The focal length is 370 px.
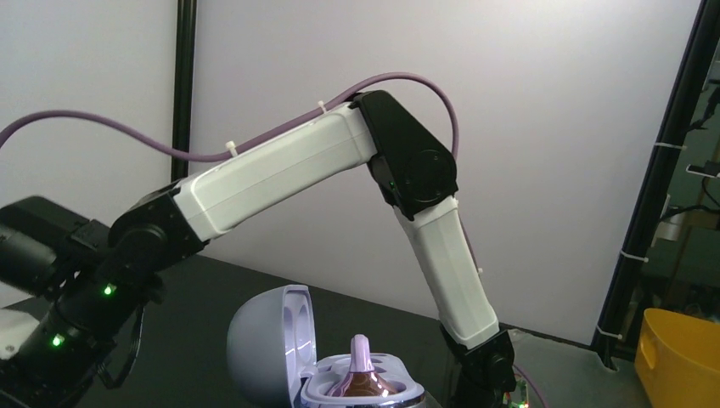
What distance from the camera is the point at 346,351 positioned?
0.623 metres

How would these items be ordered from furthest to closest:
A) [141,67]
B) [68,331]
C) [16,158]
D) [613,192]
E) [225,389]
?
1. [141,67]
2. [613,192]
3. [16,158]
4. [225,389]
5. [68,331]

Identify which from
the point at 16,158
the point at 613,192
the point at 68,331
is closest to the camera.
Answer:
the point at 68,331

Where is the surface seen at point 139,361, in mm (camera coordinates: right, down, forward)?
(-318, 220, 520)

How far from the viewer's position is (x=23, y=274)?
0.921ft

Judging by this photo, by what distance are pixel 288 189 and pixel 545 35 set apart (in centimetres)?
60.5

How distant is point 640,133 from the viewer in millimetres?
658

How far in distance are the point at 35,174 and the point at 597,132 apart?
1003mm

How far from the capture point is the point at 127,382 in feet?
1.573

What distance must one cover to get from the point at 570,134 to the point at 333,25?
520mm

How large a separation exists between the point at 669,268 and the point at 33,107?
1.143 metres

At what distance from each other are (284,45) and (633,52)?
0.672 meters

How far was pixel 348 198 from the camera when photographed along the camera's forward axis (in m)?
0.822

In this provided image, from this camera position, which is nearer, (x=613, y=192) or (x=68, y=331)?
(x=68, y=331)

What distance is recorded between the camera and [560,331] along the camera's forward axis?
755 millimetres

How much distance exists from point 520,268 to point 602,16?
0.483m

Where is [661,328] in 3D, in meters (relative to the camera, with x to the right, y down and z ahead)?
(0.538, 0.219, 0.658)

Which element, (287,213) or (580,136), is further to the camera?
(287,213)

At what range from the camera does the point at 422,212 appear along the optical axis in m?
0.361

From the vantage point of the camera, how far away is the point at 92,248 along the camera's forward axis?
0.291m

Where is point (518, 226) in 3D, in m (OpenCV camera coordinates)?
(0.313, 0.040, 0.743)

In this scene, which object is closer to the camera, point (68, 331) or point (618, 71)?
point (68, 331)

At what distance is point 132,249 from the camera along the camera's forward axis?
286 millimetres
